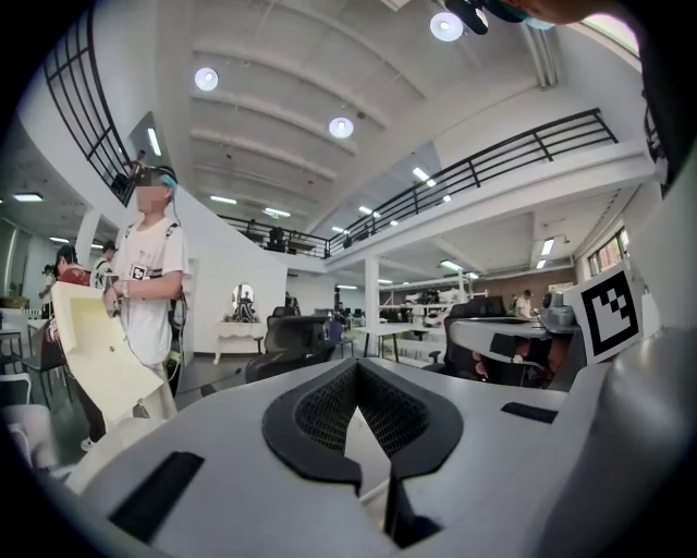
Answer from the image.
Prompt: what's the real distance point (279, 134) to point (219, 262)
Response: 4.43 m

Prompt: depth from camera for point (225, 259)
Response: 2.90 m

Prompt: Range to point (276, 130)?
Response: 3.87 m

